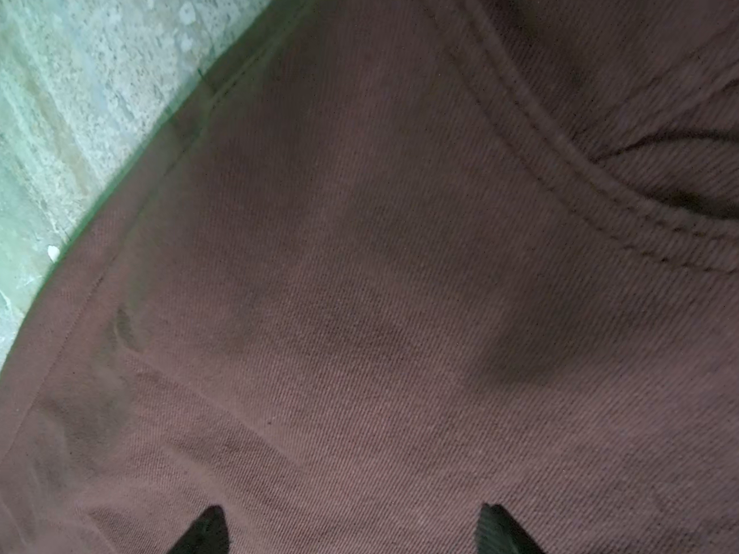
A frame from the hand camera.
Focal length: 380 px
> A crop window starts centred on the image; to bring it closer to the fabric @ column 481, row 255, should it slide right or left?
Right
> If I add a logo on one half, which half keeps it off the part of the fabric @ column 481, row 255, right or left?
Left
